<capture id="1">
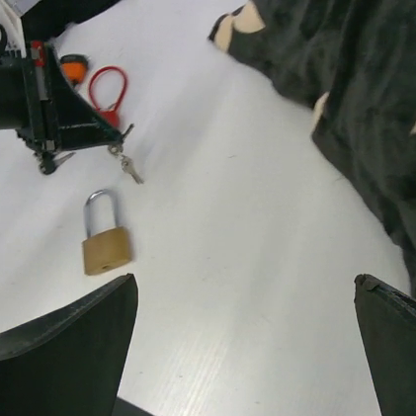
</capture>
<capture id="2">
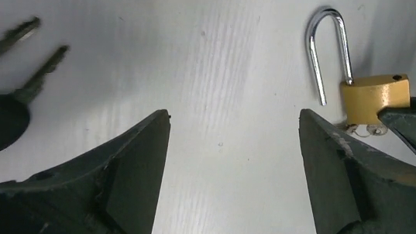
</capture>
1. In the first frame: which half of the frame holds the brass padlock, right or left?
left
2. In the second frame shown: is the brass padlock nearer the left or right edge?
right
